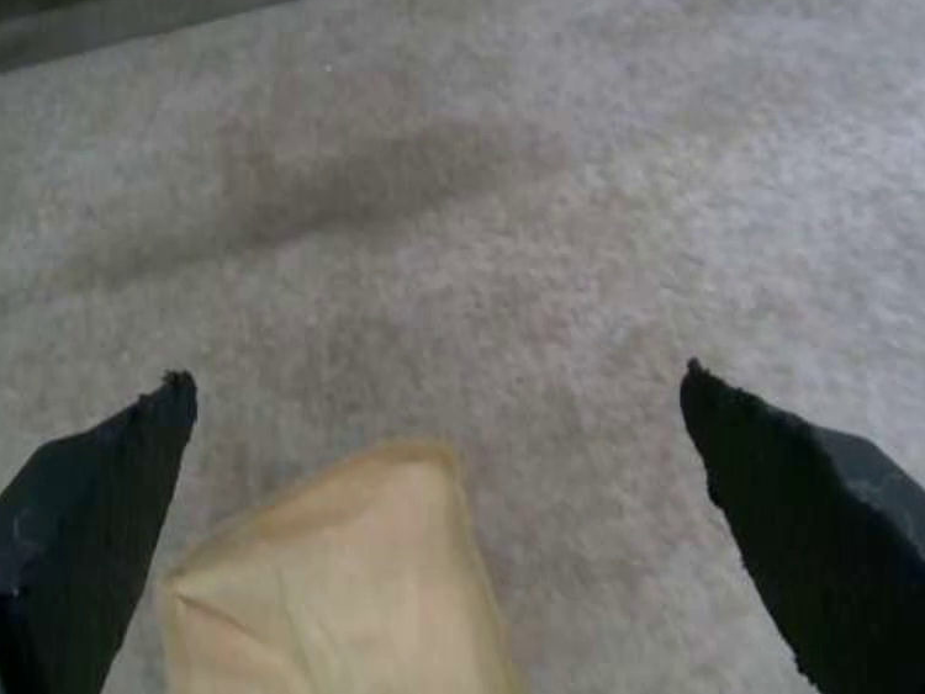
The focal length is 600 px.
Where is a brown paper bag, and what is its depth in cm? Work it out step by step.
Position in the image: (338, 657)
Edges: (163, 622), (497, 612)
Apparent span = sqrt((497 - 163)^2 + (622 - 612)^2) = 334 px
Actual span ≈ 10.3 cm
Distance = focal length * actual span / apparent span = 600 * 10.3 / 334 = 18.5 cm
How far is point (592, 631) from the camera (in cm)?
23.1
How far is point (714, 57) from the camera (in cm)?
45.1
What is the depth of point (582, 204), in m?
0.377
